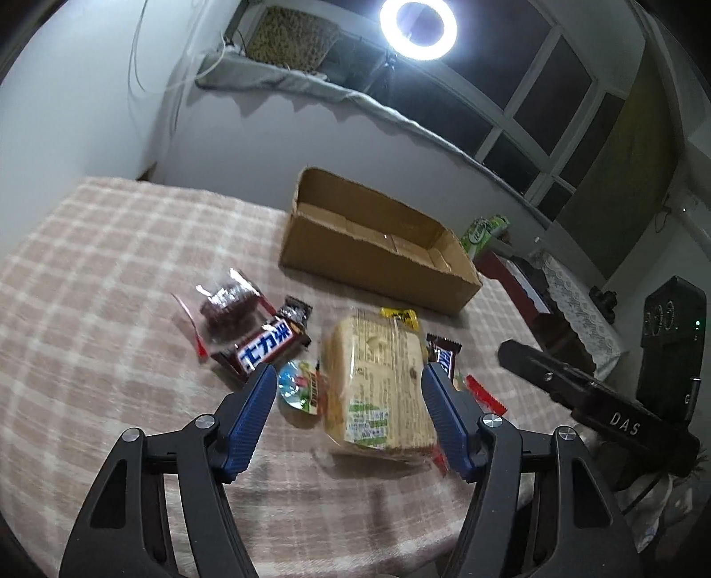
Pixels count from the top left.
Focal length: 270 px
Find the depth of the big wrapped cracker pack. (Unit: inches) 7.1 in
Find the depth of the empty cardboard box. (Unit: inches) 10.7 in
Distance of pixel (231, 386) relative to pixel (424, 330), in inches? 9.0 in
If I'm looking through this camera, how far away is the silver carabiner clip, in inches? Silver carabiner clip not visible
